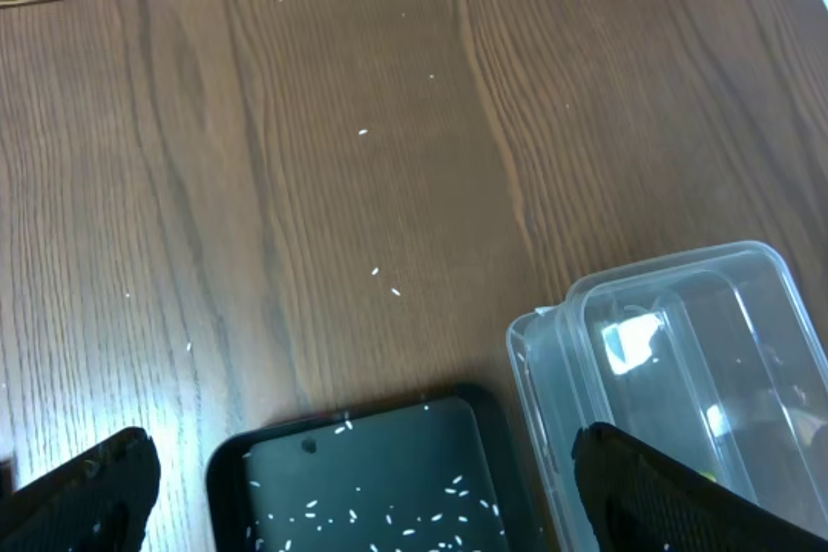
Quick one: fingertip distance to the black tray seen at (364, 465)?
a. 361mm
b. 253mm

b

